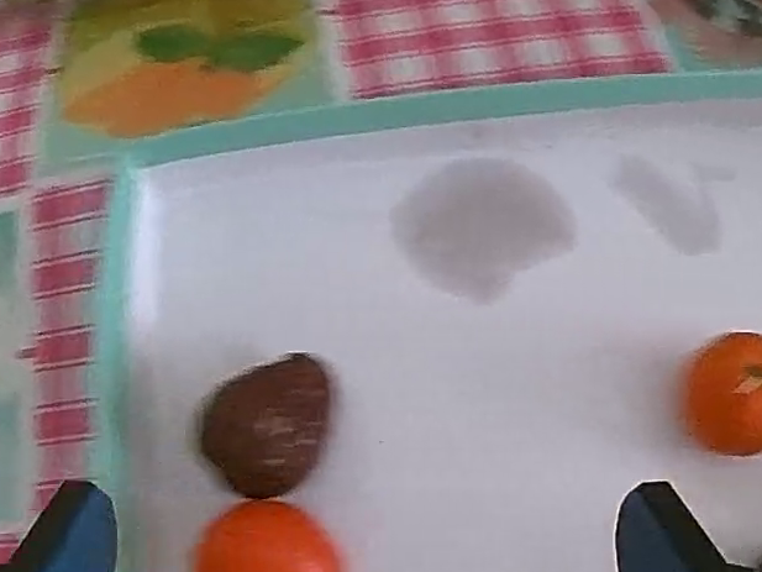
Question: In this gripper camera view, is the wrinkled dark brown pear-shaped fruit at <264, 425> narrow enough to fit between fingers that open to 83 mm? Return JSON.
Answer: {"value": true}

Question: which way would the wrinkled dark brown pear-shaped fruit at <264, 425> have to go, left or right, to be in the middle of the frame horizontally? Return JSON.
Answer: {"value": "right"}

